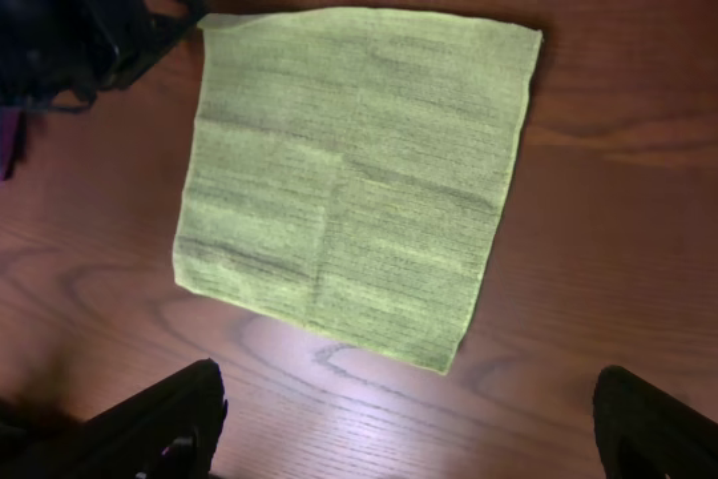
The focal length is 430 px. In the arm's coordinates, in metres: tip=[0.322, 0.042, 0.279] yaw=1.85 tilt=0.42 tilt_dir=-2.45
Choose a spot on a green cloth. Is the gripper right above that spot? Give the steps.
Green cloth: at (363, 100)
Going straight down, the gripper lands at: (465, 262)
Error right in the image: about -0.092 m
Error up in the image: about 0.144 m
Image right, in the arm's axes = (cos(yaw), sin(yaw)) = (cos(1.85), sin(1.85)) = (-0.276, 0.961)
Image up, in the arm's axes = (-sin(yaw), cos(yaw)) = (-0.961, -0.276)
Move = error right * image right + error up * image up = -0.092 * (-0.276, 0.961) + 0.144 * (-0.961, -0.276) = (-0.113, -0.128) m
New position = tip + move = (0.322, 0.042) + (-0.113, -0.128) = (0.209, -0.086) m
Length of the move = sqrt((-0.113)^2 + (-0.128)^2) = 0.171 m
Lined up (within 0.02 m)? 0.171 >= 0.02, so no
